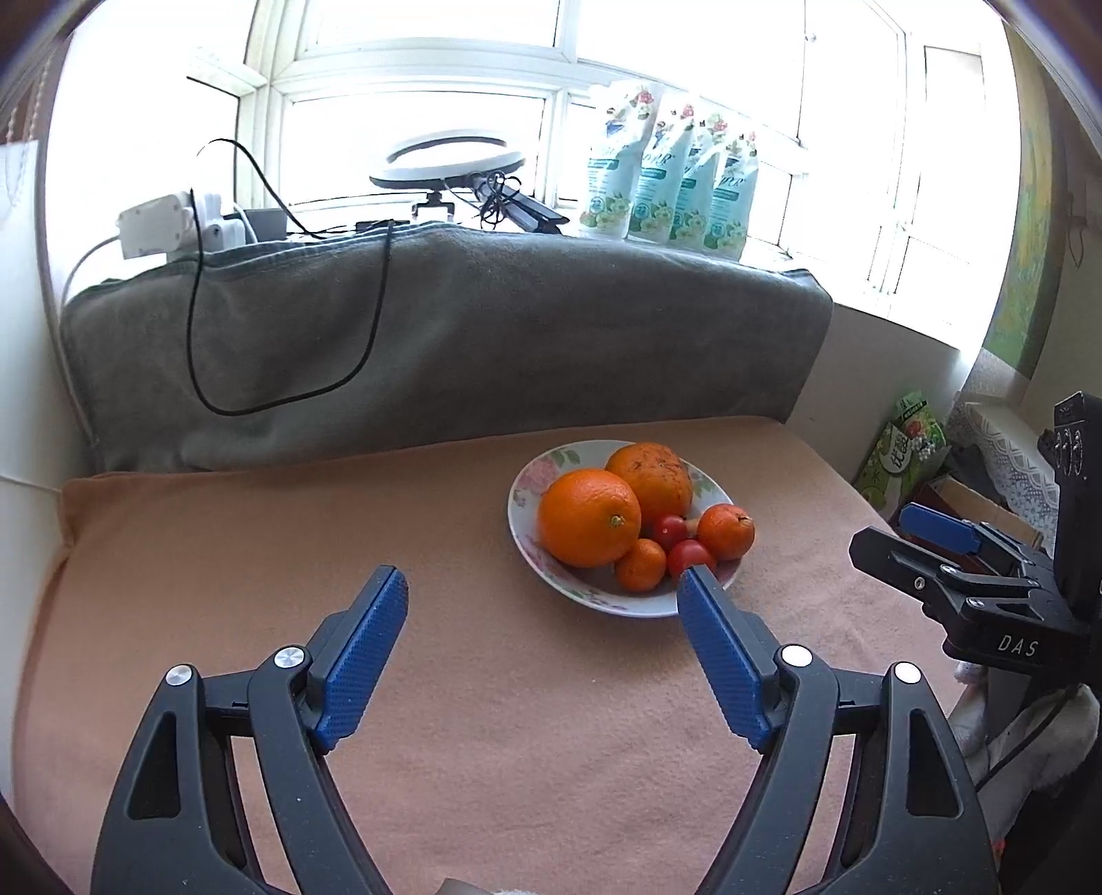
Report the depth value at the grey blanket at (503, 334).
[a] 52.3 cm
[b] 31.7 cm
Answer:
b
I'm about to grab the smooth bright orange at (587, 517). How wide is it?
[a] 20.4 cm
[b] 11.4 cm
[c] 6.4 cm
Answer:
c
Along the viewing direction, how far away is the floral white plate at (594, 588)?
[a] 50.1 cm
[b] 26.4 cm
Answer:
b
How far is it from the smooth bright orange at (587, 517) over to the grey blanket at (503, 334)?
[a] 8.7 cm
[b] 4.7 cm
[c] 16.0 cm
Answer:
c
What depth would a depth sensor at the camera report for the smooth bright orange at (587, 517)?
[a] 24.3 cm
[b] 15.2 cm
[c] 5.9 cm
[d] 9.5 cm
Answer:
a
